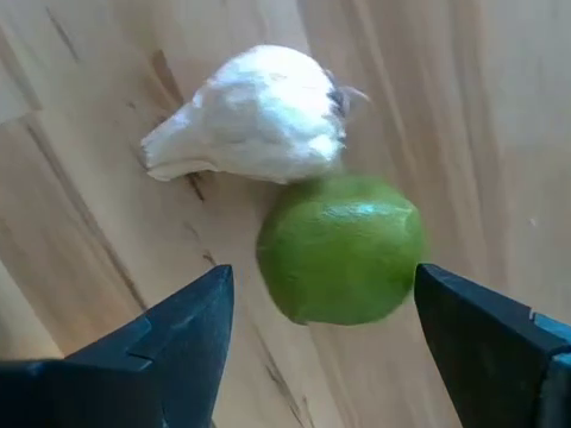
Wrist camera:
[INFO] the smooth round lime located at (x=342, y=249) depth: 0.105 metres
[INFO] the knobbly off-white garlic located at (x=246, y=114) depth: 0.096 metres
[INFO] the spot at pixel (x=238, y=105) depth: 0.096 metres
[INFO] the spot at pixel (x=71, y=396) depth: 0.039 metres
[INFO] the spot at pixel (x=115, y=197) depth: 0.138 metres
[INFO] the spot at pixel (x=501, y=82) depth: 0.127 metres
